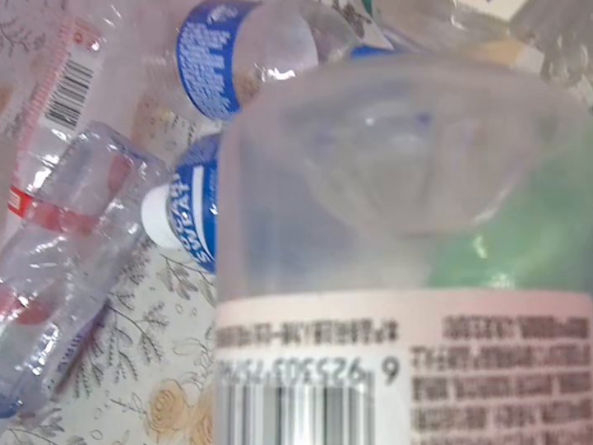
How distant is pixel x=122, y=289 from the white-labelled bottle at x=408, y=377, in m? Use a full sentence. Taking depth into account, the white-labelled bottle at x=408, y=377 and pixel x=122, y=289 are 0.338 metres apart.
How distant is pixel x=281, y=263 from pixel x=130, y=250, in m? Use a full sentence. Taking depth into account, pixel x=130, y=250 and pixel x=281, y=263 are 0.329 metres apart.
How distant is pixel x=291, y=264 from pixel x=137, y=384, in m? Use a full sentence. Taking depth into account, pixel x=137, y=384 and pixel x=291, y=264 are 0.290 metres apart.
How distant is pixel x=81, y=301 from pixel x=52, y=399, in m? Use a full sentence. Taking depth into account, pixel x=52, y=399 and pixel x=81, y=301 are 0.064 metres apart.
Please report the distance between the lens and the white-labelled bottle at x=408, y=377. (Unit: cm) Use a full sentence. Looking through the camera, the white-labelled bottle at x=408, y=377 is about 5.1 centimetres away.
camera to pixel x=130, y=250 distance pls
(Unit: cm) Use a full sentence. From where the picture was taken, pixel x=130, y=250 is about 37.7 centimetres away.
